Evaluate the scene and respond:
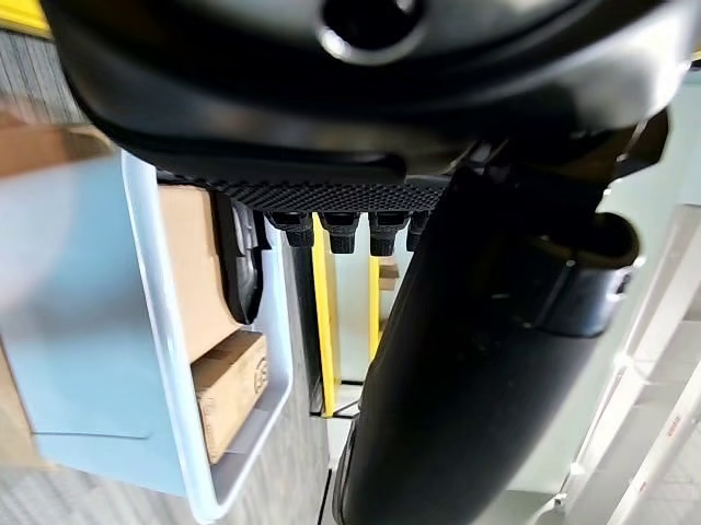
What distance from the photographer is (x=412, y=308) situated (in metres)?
0.061

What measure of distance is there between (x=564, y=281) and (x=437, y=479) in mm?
46

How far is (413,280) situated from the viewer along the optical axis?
61 mm

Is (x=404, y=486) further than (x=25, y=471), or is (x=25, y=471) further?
(x=25, y=471)

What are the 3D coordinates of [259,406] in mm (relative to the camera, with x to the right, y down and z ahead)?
(-236, 288, 736)

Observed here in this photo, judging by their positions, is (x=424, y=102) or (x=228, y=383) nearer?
(x=424, y=102)

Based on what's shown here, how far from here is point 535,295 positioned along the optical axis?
0.161ft

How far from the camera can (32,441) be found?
0.525 metres

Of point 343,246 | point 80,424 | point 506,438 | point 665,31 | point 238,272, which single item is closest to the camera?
point 665,31

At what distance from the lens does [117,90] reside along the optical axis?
46 millimetres

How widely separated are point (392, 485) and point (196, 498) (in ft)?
1.757

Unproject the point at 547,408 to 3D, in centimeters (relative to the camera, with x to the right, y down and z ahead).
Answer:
(3.1, 2.3, 5.7)

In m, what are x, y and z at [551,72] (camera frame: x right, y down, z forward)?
(0.022, -0.024, 0.040)

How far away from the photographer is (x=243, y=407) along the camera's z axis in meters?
0.671

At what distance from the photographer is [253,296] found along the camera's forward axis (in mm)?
732

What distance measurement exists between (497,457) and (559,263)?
0.038 meters

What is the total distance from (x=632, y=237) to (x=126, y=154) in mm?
432

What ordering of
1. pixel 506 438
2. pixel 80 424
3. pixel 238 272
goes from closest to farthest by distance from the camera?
1. pixel 506 438
2. pixel 80 424
3. pixel 238 272

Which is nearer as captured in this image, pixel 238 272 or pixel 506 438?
pixel 506 438

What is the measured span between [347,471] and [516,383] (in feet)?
0.171

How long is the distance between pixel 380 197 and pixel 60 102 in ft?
3.336

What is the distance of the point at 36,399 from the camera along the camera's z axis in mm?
494

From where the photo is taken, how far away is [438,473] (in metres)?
0.065
